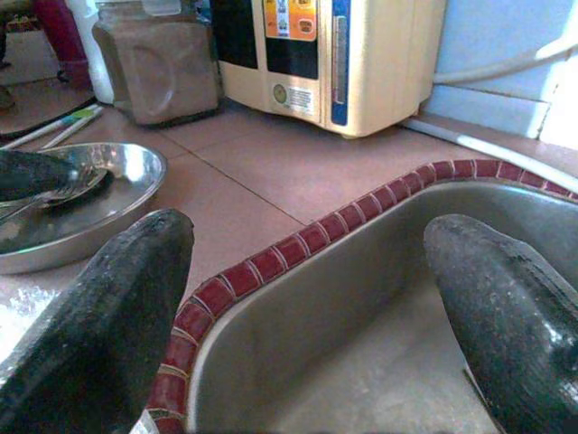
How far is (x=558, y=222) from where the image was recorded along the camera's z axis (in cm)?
27.8

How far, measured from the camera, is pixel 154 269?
7.3 cm

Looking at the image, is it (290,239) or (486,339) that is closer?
(486,339)

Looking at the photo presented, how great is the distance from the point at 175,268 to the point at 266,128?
0.338 meters

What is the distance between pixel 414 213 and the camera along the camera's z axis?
305mm

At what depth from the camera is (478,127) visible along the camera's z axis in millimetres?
378

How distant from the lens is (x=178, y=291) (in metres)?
0.086

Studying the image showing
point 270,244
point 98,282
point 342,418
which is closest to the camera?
point 98,282

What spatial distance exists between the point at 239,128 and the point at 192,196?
0.146m

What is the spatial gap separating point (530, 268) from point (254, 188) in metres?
0.244

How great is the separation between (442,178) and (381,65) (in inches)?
4.31

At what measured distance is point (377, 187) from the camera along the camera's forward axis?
291 millimetres

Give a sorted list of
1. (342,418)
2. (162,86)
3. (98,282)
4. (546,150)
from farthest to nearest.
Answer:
(162,86) > (546,150) > (342,418) > (98,282)

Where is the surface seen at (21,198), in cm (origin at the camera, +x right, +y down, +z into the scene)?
(-19.8, -1.0, 26.3)

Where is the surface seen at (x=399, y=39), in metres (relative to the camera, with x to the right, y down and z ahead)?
(0.095, -0.148, 0.305)

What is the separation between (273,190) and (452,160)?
0.165 metres

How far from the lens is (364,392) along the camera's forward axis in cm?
29.9

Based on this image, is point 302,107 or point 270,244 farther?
point 302,107

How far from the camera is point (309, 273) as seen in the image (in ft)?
0.791

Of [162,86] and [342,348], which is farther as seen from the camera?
[162,86]

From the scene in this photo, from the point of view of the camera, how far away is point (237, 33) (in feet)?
1.247

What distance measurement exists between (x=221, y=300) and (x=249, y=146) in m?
0.203

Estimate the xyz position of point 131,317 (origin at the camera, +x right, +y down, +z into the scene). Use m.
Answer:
(-0.028, 0.019, 0.063)
